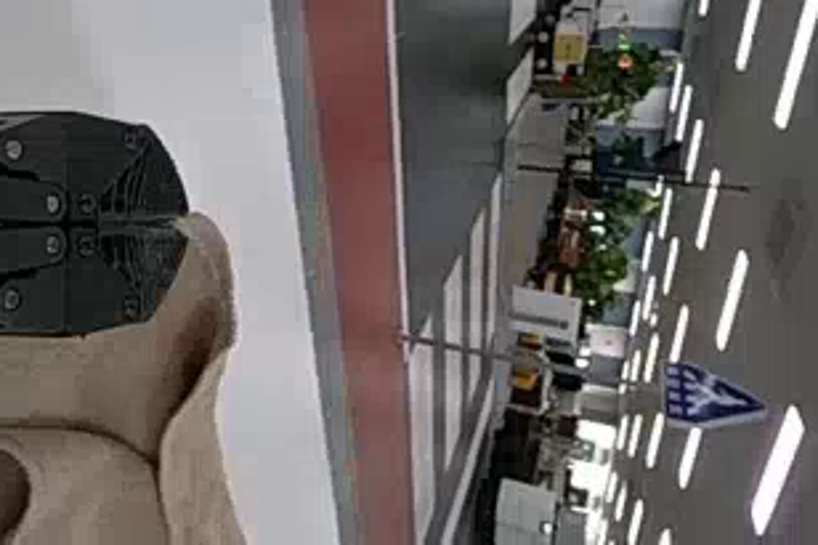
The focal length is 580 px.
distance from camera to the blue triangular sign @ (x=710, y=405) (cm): 294.1
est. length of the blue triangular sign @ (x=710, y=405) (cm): 46.0
